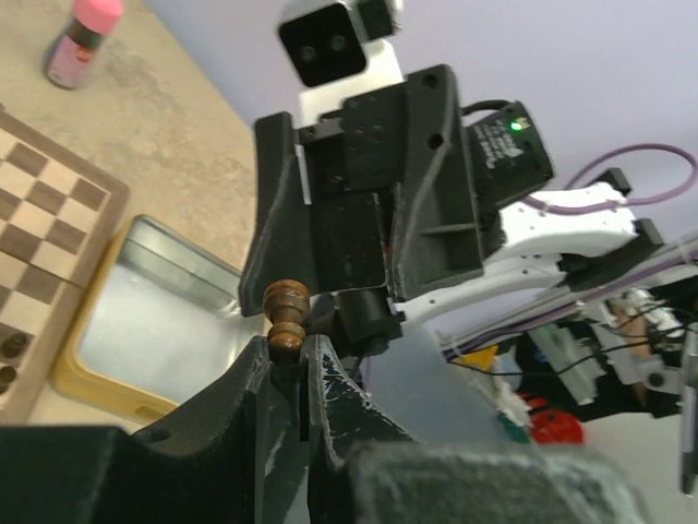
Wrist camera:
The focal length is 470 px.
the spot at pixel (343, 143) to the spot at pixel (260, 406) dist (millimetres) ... 188
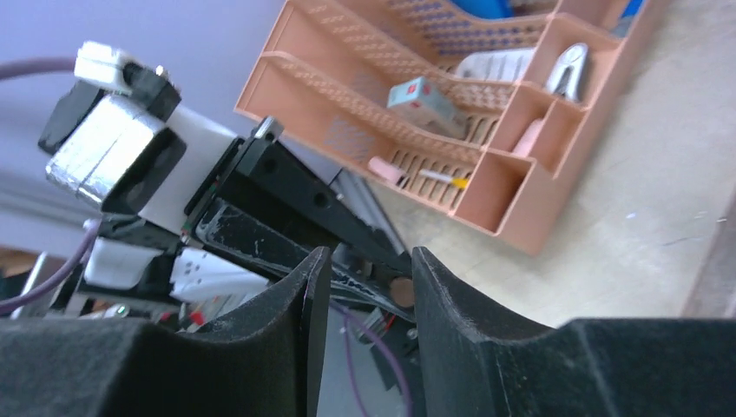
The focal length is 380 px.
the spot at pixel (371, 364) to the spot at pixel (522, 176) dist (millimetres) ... 331
